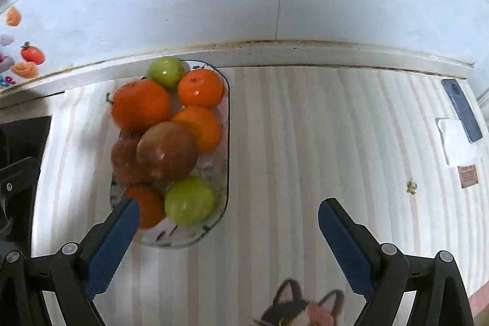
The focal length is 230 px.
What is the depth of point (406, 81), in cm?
34.8
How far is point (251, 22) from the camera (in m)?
0.31
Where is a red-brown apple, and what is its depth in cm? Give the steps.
Pixel: (166, 155)
Edges: (154, 126), (180, 179)
Size in pixels = √((180 - 154)² + (179 - 126)²) = 59 px
Actual size ≈ 6.2 cm
Depth = focal length · actual size / size in pixels = 230 · 6.2 / 59 = 24.2 cm
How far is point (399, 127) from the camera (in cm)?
31.2
